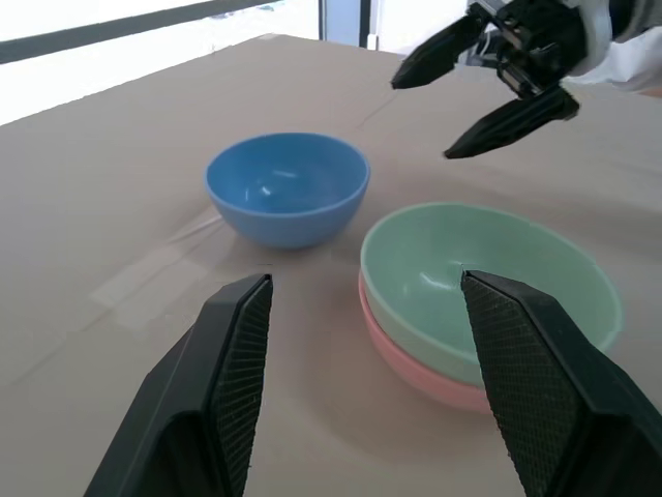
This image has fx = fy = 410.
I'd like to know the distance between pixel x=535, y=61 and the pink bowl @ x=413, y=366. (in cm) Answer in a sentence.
A string stretched from pixel x=535, y=61 to the pink bowl @ x=413, y=366 would measure 20.0 cm.

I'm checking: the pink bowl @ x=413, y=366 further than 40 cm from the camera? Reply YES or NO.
NO.

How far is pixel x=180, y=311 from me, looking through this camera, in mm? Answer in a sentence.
The estimated depth of pixel x=180, y=311 from the camera is 293 mm.

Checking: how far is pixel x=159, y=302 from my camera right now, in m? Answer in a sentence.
From the viewpoint of this photo, pixel x=159, y=302 is 0.299 m away.

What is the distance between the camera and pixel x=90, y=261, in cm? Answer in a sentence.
In this image, the depth of pixel x=90, y=261 is roughly 33.5 cm.

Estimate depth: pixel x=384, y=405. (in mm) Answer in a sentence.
Pixel x=384, y=405 lies at roughly 233 mm from the camera.

